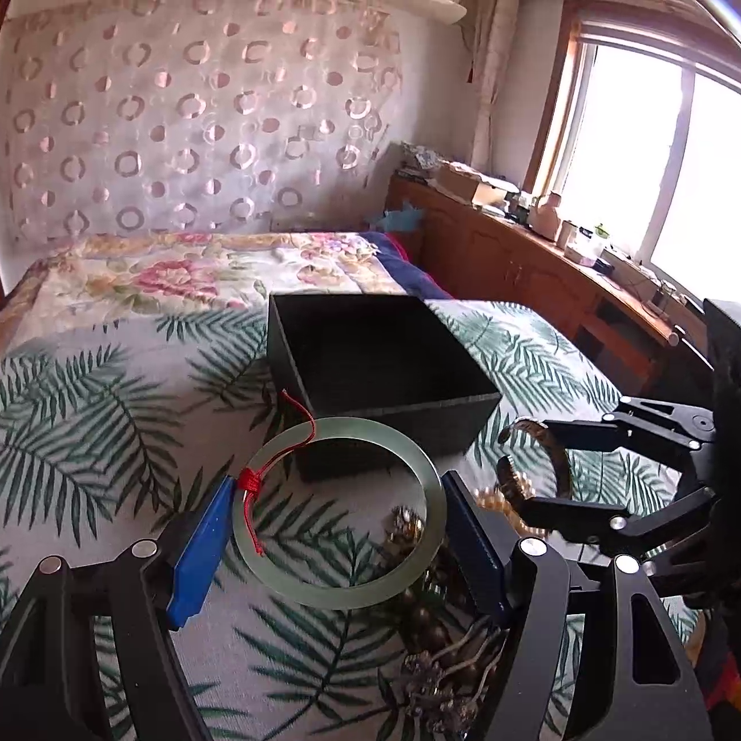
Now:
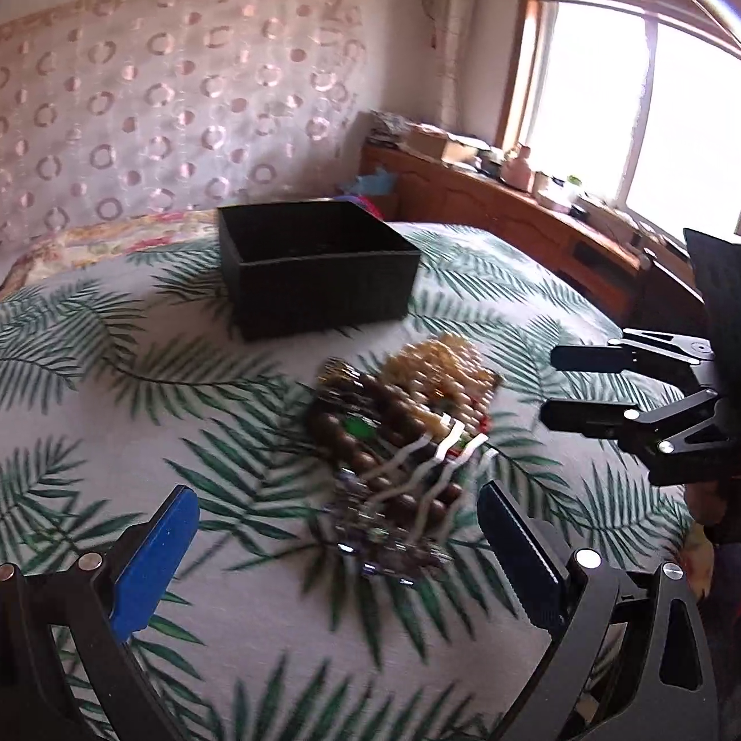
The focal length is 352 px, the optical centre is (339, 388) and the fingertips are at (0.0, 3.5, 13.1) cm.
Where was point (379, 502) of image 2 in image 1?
[448, 675]
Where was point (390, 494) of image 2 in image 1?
[458, 668]
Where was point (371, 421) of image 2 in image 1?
[443, 589]
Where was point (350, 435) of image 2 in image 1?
[424, 608]
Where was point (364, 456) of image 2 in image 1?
[437, 632]
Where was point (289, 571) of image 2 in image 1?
[362, 730]
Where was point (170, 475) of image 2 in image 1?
[243, 645]
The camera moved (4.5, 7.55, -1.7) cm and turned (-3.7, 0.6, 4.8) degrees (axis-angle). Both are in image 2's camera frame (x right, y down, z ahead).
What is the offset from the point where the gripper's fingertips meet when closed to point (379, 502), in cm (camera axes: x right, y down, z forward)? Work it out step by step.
Match in image 1: (448, 675)
Lens distortion: too large to triangulate
Depth ~ 14.7 cm
Right of the camera ~ 1.8 cm
Down from the camera ~ 5.0 cm
From the fingertips = (right, down, depth) - fingertips = (1.8, 5.0, 14.7) - (0.0, 3.5, 13.1) = (1.8, 1.5, 1.6) cm
Between the fingers? no
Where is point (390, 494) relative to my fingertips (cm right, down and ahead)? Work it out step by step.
Match in image 1: (458, 668)
Lens distortion: too large to triangulate
Depth ~ 15.0 cm
Right of the camera ~ 2.3 cm
Down from the camera ~ 4.7 cm
From the fingertips = (right, down, depth) - fingertips = (2.3, 4.7, 15.0) - (0.0, 3.5, 13.1) = (2.3, 1.2, 1.9) cm
Between the fingers? no
